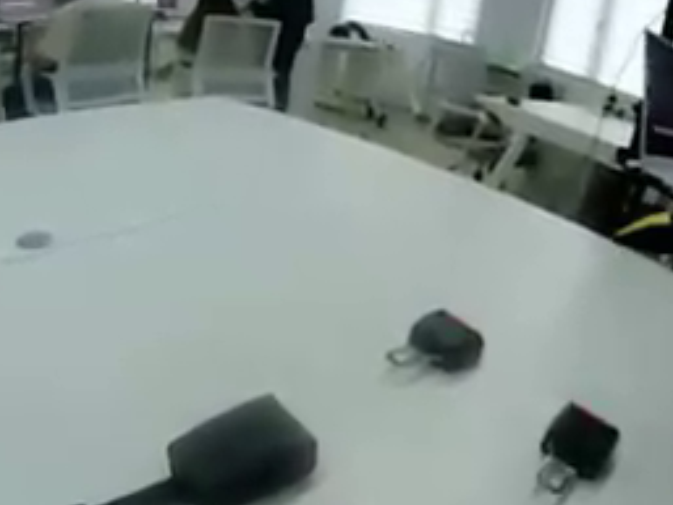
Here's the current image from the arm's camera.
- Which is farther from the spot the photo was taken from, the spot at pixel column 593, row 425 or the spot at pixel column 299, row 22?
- The spot at pixel column 299, row 22.
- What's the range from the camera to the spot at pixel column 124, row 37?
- Approx. 7.8 feet.
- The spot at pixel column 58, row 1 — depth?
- Approx. 7.2 feet.
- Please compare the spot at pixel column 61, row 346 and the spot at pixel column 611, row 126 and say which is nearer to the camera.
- The spot at pixel column 61, row 346.
